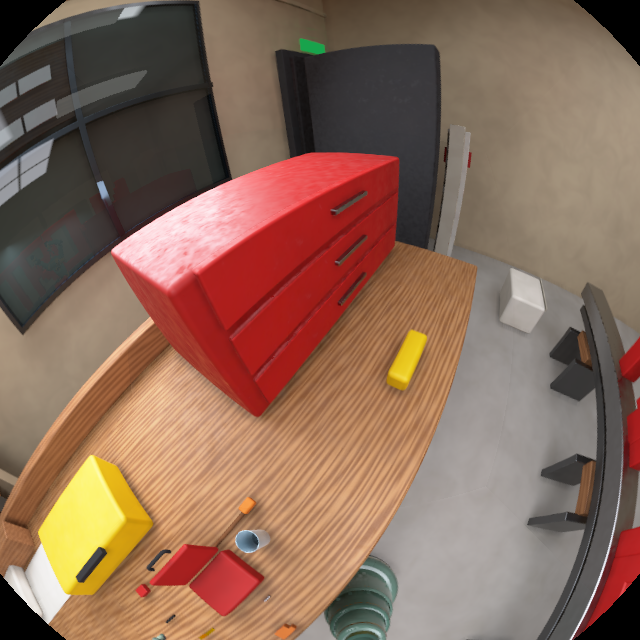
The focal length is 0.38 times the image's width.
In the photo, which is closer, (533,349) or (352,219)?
(352,219)

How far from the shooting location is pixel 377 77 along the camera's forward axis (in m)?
1.260

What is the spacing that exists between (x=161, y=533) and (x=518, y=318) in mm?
3076

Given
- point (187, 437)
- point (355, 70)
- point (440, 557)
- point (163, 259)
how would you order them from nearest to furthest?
1. point (163, 259)
2. point (187, 437)
3. point (440, 557)
4. point (355, 70)

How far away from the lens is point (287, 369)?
894 mm

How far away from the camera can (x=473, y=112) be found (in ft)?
5.813

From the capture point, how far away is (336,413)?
0.869 meters

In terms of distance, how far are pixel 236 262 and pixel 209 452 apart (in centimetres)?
72.7

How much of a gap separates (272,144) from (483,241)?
10.006ft

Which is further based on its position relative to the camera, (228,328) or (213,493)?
(213,493)

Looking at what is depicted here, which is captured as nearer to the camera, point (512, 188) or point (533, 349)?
point (533, 349)

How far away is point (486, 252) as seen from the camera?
293.7 centimetres

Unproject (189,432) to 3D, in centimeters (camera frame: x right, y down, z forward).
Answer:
(-53.6, 46.2, 84.0)

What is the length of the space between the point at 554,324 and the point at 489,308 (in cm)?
97.6

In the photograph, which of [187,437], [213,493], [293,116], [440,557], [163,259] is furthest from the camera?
[293,116]

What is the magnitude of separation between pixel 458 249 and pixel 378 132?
86.45 inches

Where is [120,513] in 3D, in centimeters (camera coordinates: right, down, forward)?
(-66.8, 64.7, 43.9)

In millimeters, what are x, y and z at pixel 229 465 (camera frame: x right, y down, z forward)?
(-330, 531, 748)

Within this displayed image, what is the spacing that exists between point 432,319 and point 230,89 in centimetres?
255.1

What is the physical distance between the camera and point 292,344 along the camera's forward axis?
2.829 feet

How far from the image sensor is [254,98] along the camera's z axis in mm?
1694

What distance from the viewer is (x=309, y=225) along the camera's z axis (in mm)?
698

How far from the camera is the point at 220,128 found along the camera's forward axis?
1.564m
